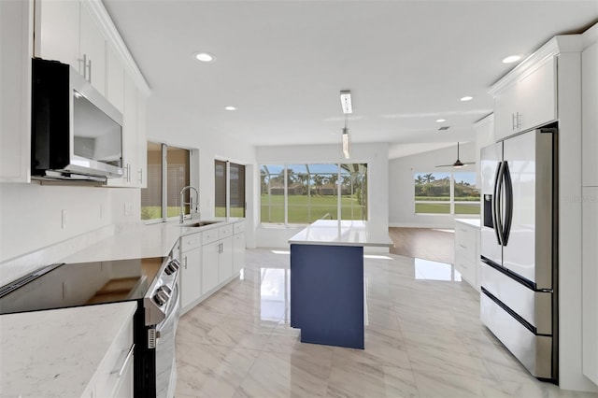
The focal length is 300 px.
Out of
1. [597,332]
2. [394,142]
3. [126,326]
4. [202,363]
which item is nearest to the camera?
[126,326]

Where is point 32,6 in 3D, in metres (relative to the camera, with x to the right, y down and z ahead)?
(-1.06, -0.77, 1.18)

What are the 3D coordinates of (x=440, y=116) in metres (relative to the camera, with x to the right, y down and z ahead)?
(2.07, -1.21, 4.33)

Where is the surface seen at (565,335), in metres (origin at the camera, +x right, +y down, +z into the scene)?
(1.84, 0.94, 2.04)

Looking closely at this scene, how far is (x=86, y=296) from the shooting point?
3.93 feet

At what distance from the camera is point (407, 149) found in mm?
9523

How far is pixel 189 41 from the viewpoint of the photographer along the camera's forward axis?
215 centimetres

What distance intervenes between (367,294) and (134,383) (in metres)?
3.21

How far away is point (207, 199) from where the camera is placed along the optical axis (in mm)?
4918

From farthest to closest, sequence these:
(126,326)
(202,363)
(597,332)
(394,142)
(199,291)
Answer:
1. (394,142)
2. (199,291)
3. (202,363)
4. (597,332)
5. (126,326)

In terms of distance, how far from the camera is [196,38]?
6.93ft

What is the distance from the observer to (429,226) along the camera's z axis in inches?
433

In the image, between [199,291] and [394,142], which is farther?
[394,142]

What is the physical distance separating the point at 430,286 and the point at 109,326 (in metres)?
4.25

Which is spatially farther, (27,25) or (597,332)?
(597,332)

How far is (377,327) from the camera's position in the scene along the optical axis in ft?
9.82

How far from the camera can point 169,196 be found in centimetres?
422

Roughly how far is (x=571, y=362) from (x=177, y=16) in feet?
11.4

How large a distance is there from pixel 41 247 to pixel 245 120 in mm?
3314

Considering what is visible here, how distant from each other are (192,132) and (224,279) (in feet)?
7.36

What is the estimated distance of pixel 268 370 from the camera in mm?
2273

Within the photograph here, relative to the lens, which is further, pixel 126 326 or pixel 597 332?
pixel 597 332

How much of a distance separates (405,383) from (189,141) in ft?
12.9
